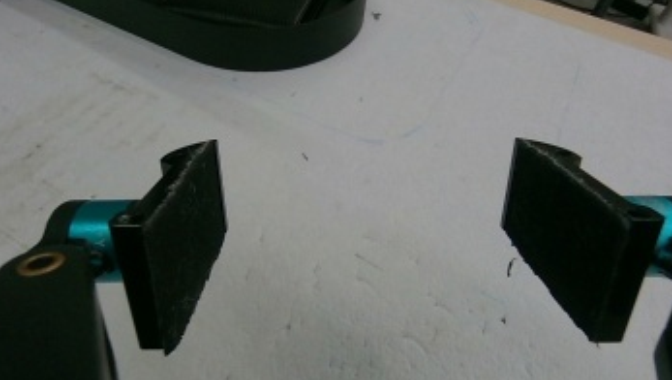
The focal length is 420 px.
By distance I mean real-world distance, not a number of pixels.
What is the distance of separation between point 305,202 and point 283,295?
48 mm

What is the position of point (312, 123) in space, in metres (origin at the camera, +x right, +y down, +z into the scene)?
(-0.013, -0.037, 0.233)

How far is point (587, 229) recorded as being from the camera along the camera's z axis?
0.082m

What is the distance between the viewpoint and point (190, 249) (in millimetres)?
89

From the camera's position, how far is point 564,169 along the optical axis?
0.090 m

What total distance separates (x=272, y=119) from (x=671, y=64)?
28.2 cm

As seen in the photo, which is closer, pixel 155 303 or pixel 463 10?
pixel 155 303

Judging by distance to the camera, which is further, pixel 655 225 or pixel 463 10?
pixel 463 10

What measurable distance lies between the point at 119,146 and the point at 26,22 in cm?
14.6

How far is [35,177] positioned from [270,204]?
11.3cm

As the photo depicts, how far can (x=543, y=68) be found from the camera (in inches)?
11.12

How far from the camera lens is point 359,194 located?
20.4 centimetres

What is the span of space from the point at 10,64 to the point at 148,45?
79 mm

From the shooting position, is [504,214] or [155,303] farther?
[504,214]

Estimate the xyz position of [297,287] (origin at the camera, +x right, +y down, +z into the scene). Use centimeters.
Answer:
(-1.6, 4.0, 17.1)

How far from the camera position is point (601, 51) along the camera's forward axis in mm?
301

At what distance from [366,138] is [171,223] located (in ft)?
0.522

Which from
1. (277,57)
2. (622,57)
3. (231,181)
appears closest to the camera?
(231,181)

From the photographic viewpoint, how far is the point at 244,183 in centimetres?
20.3

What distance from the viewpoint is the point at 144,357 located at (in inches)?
5.91

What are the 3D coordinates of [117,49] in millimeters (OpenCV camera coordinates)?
(-139, -89, 263)

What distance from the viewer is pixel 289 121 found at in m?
0.233

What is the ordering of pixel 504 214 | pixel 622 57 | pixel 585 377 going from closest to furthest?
pixel 504 214 → pixel 585 377 → pixel 622 57
